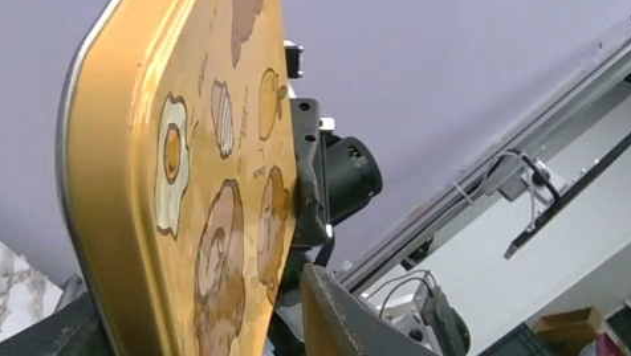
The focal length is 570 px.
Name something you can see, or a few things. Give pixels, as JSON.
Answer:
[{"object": "lid", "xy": [210, 144]}]

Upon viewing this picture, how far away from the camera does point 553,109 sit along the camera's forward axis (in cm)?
84.5

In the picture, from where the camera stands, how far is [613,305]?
10.303 ft

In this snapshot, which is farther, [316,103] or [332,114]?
[332,114]

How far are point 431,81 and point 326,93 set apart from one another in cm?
14.4

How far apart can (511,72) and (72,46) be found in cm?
59.1

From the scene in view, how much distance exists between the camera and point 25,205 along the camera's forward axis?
2.559ft

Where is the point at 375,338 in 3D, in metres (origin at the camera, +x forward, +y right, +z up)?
(0.095, 0.010, -0.026)

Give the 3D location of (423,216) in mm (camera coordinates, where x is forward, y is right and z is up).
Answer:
(857, 154, -56)

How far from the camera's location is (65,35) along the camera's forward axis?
717 millimetres

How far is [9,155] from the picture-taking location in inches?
29.67

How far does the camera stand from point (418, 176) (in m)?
0.865

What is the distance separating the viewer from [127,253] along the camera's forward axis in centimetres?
8.0

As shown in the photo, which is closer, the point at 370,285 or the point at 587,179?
the point at 587,179

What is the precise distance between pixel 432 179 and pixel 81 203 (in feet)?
2.691

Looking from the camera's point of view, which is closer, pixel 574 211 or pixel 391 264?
pixel 391 264

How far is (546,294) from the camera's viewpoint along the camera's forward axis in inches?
121.24

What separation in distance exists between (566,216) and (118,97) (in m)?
3.557
